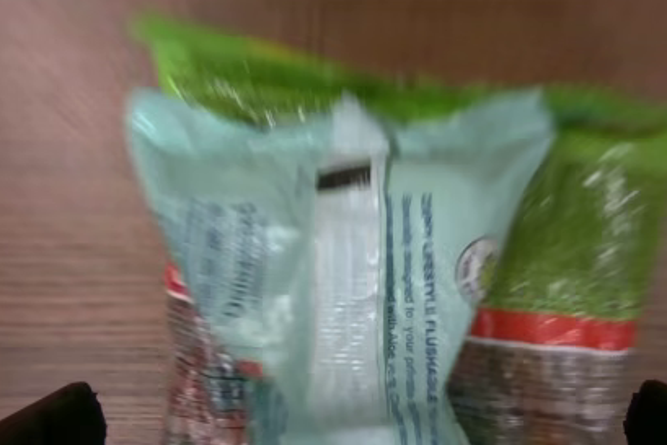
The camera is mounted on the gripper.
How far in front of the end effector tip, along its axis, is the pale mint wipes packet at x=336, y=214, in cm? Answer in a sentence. The gripper's remaining advance to be level with the pale mint wipes packet at x=336, y=214 is 2.5 centimeters.
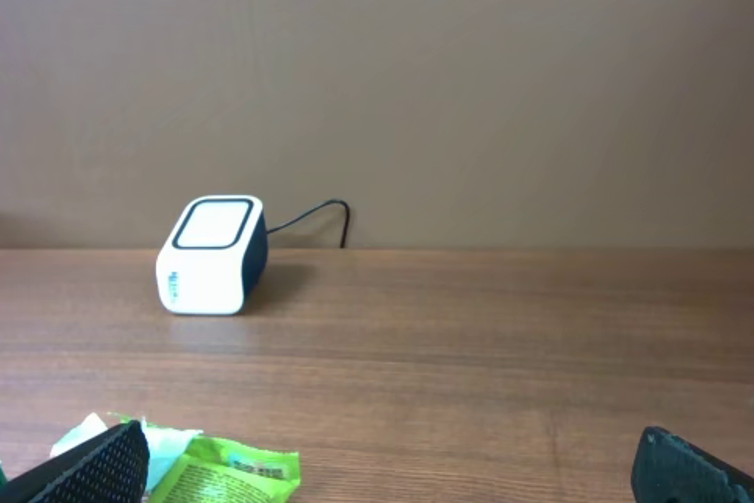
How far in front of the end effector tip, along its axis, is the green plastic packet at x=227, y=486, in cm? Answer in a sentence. The gripper's remaining advance to be level with the green plastic packet at x=227, y=486 is 12.2 centimeters.
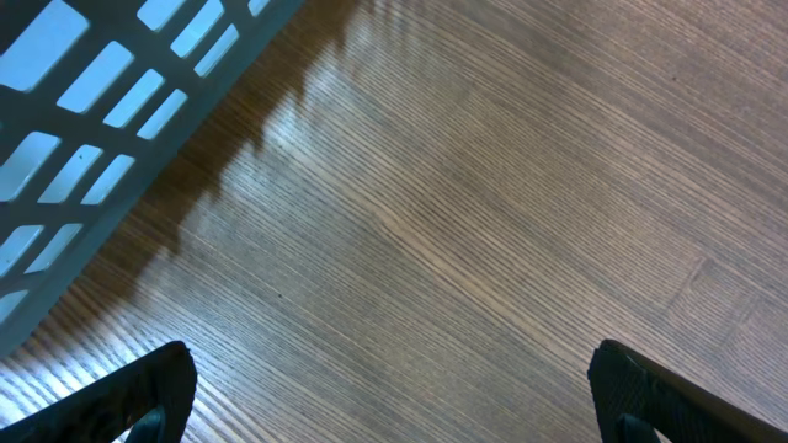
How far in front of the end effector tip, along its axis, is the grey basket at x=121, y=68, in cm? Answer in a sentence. The gripper's remaining advance to be level with the grey basket at x=121, y=68 is 7.8 centimeters.
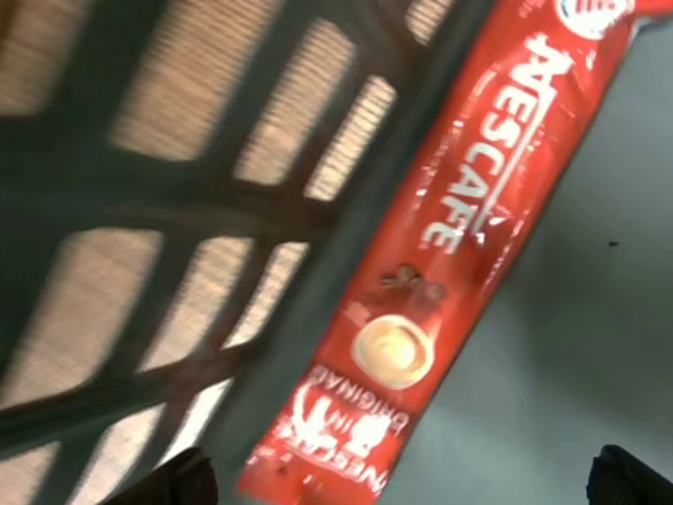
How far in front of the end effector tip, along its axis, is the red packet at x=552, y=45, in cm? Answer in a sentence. The gripper's remaining advance to be level with the red packet at x=552, y=45 is 4.6 centimeters.
